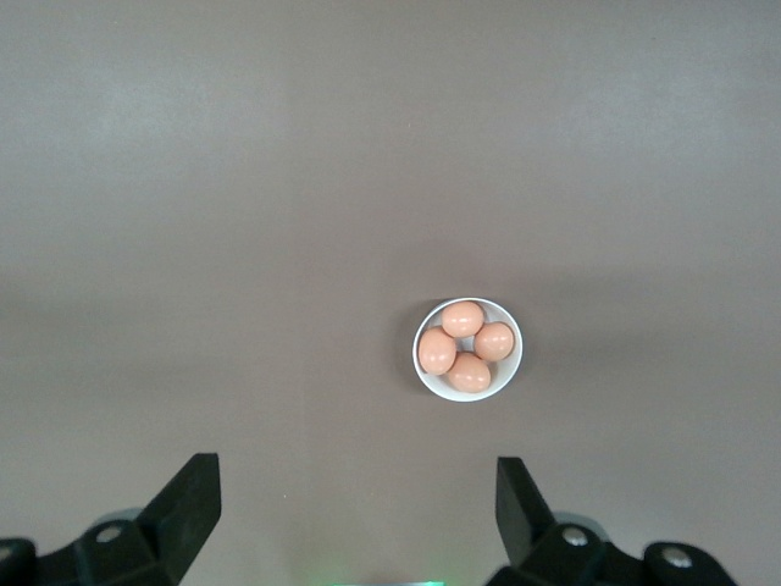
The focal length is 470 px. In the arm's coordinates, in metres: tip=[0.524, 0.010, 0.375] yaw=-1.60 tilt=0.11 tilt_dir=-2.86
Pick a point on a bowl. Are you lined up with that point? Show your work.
Bowl: pixel (503, 371)
Where the gripper would land: (369, 276)
Error right in the picture ≈ 0.146 m
Error up in the picture ≈ -0.104 m
Picture right, in the arm's axes = (cos(yaw), sin(yaw)) = (cos(-1.60), sin(-1.60)) = (-0.029, -1.000)
Picture up, in the arm's axes = (-sin(yaw), cos(yaw)) = (1.000, -0.029)
Move = error right × picture right + error up × picture up = 0.146 × (-0.029, -1.000) + (-0.104) × (1.000, -0.029) = (-0.108, -0.143) m
Goal = tip + move = (0.524, 0.010) + (-0.108, -0.143) = (0.416, -0.133) m
Distance to move = √((-0.108)² + (-0.143)²) = 0.179 m
Lined up (within 0.02 m)? 0.179 ≥ 0.02, so no
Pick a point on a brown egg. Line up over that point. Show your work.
Brown egg: pixel (470, 375)
Where the gripper would land: (369, 276)
Error right in the picture ≈ 0.106 m
Error up in the picture ≈ -0.101 m
Picture right, in the arm's axes = (cos(yaw), sin(yaw)) = (cos(-1.60), sin(-1.60)) = (-0.029, -1.000)
Picture up, in the arm's axes = (-sin(yaw), cos(yaw)) = (1.000, -0.029)
Move = error right × picture right + error up × picture up = 0.106 × (-0.029, -1.000) + (-0.101) × (1.000, -0.029) = (-0.104, -0.103) m
Goal = tip + move = (0.524, 0.010) + (-0.104, -0.103) = (0.420, -0.093) m
Distance to move = √((-0.104)² + (-0.103)²) = 0.146 m
Lined up already (within 0.02 m)? 0.146 ≥ 0.02, so no
